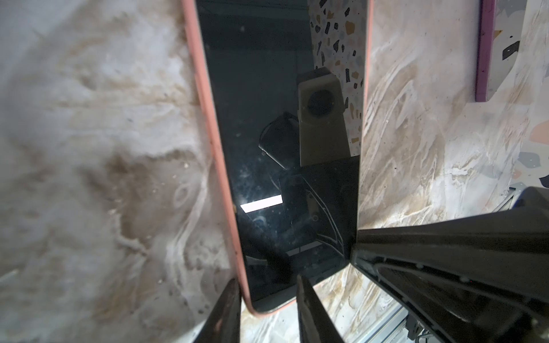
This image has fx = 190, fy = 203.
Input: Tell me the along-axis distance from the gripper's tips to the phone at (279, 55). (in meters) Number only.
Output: 0.026
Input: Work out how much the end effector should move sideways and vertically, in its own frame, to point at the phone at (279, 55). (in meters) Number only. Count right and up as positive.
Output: 0.004, 0.095
